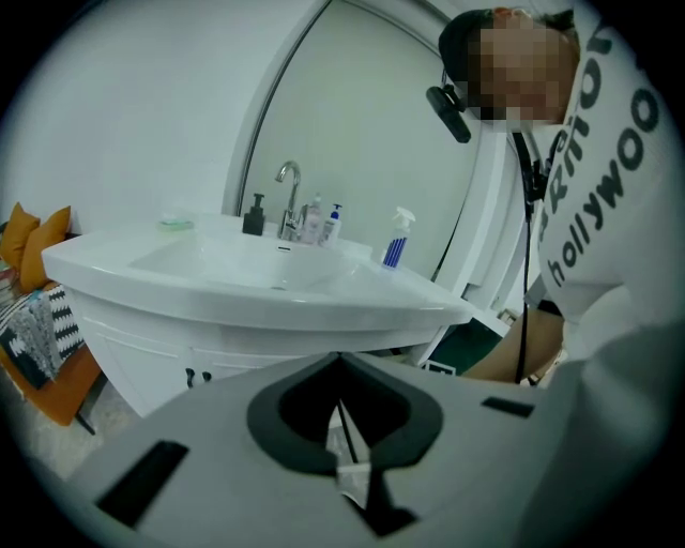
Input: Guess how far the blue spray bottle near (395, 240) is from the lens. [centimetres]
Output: 61.5 centimetres.
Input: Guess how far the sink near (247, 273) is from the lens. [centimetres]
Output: 49.6 centimetres.
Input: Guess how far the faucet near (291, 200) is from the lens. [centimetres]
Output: 52.5 centimetres.
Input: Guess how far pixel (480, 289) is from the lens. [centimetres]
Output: 170.5 centimetres.
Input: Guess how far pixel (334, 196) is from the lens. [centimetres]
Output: 81.3 centimetres.
